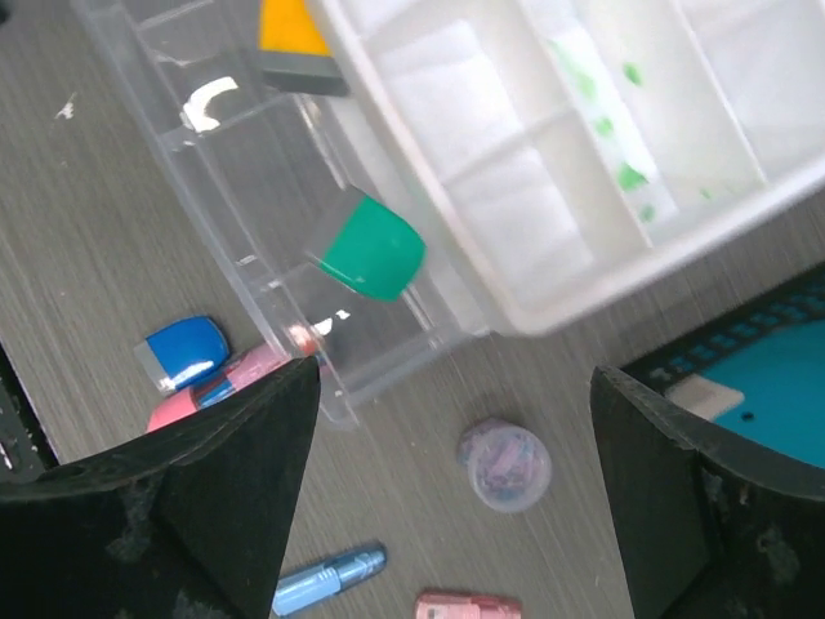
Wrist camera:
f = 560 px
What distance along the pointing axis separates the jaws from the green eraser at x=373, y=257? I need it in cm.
11.0
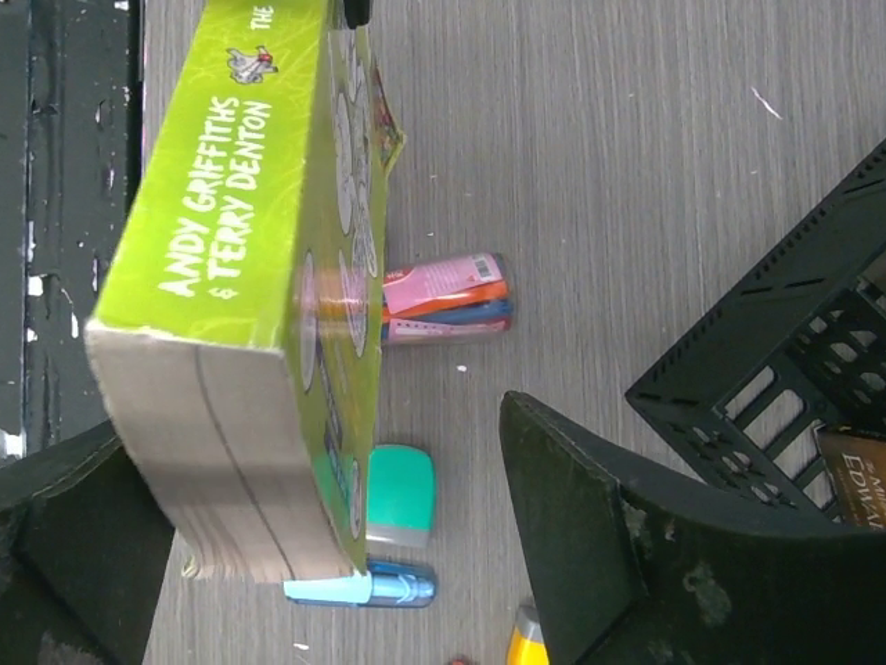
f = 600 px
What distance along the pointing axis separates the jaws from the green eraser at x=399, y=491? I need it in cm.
6.0
